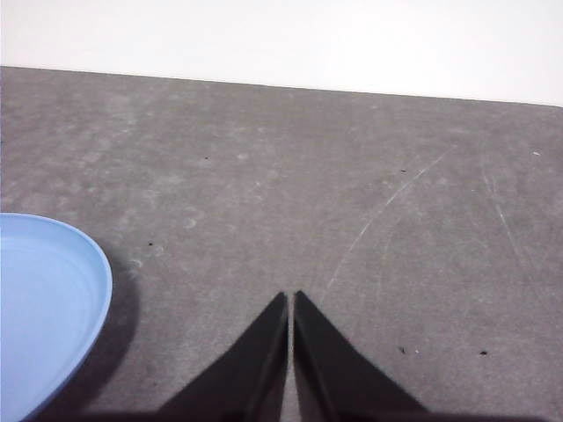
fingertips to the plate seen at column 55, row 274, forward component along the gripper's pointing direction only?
14.6 centimetres

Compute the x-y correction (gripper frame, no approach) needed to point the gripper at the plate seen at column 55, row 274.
Left by 16.7 centimetres, down by 7.4 centimetres

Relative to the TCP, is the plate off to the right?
No

